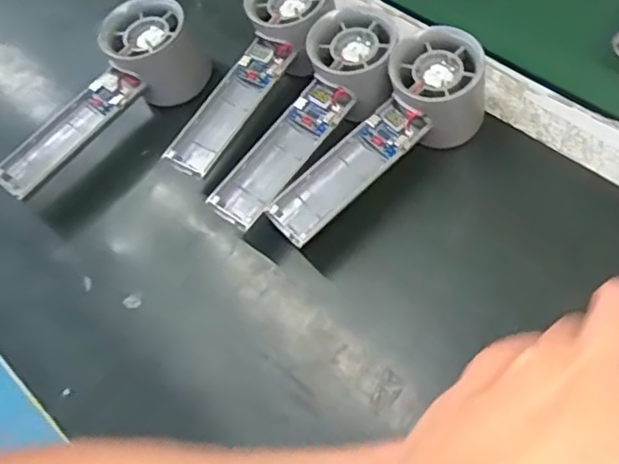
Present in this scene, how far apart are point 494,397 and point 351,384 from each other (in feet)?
0.44

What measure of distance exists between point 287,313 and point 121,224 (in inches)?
5.09

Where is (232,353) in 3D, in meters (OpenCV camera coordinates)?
(-0.040, 0.066, 0.361)

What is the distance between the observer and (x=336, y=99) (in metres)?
0.38

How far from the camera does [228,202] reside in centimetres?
37.6

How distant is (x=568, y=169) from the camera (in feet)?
1.15

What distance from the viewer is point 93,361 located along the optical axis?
1.253 ft

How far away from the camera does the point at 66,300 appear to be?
0.40 metres

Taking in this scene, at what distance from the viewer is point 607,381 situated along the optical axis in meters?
0.20

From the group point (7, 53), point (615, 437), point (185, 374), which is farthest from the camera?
point (7, 53)

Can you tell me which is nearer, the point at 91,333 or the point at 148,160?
the point at 91,333

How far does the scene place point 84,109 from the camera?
0.43m

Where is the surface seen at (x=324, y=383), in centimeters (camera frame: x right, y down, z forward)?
(1.1, 8.1, 34.1)

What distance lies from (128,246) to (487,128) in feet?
0.79

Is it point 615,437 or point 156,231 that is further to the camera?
point 156,231

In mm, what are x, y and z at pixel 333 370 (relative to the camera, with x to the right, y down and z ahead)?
(16, 75, 343)

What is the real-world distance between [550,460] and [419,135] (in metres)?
0.21

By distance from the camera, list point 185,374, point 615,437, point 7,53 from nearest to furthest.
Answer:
point 615,437, point 185,374, point 7,53

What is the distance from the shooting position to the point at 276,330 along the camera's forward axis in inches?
14.21

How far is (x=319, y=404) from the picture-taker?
1.106 feet

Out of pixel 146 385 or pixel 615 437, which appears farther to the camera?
pixel 146 385

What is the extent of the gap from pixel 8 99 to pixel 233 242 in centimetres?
22.6

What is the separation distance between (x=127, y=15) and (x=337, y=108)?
16.8 cm
